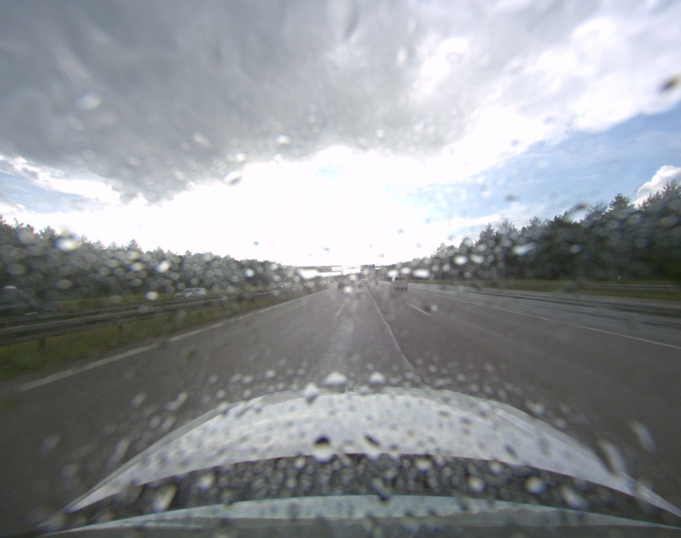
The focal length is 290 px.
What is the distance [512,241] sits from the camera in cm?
4940

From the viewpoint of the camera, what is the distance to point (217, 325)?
1061 centimetres

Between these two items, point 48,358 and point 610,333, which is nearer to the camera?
point 48,358

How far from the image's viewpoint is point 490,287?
37.3 m

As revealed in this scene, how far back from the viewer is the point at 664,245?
73.1 ft

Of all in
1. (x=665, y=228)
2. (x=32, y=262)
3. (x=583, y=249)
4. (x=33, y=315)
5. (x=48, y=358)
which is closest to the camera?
(x=48, y=358)

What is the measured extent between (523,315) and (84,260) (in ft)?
250

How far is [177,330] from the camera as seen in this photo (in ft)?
32.5

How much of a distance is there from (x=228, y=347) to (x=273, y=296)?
14.9 meters

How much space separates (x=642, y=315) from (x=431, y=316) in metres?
7.35

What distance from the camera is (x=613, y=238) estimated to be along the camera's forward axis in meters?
29.3

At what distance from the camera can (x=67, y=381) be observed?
502 centimetres

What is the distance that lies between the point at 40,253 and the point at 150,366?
201 feet

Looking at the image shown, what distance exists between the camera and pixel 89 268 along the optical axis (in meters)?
58.2

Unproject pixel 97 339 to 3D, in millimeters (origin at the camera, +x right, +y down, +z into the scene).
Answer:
(-5643, 1631, 7144)

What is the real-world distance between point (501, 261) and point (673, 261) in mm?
27178

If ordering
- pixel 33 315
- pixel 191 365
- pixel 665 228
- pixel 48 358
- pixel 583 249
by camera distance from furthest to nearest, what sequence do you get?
pixel 583 249 > pixel 665 228 > pixel 33 315 > pixel 48 358 > pixel 191 365

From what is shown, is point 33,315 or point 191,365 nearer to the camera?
point 191,365

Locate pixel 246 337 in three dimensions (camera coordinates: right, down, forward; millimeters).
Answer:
(-2550, 1874, 8186)

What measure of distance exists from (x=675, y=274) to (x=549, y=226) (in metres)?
25.5

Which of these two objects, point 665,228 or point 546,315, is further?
point 665,228

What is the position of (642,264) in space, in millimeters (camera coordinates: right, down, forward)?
(29392, -460, 26651)

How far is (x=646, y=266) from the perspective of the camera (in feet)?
86.1
